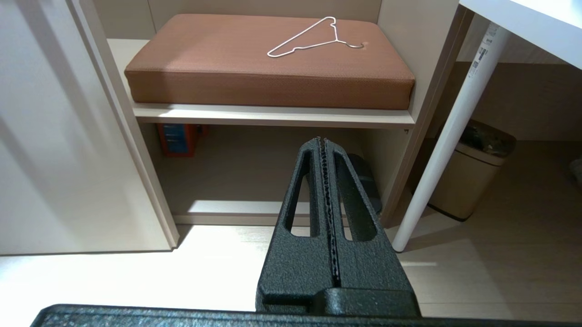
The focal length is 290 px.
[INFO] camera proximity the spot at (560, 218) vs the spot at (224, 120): spot at (224, 120)
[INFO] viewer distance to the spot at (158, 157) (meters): 1.077
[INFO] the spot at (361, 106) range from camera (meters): 0.752
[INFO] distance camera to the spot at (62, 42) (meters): 0.494
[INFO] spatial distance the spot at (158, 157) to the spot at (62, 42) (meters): 0.619
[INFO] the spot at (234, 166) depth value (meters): 1.107
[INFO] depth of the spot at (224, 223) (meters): 0.988
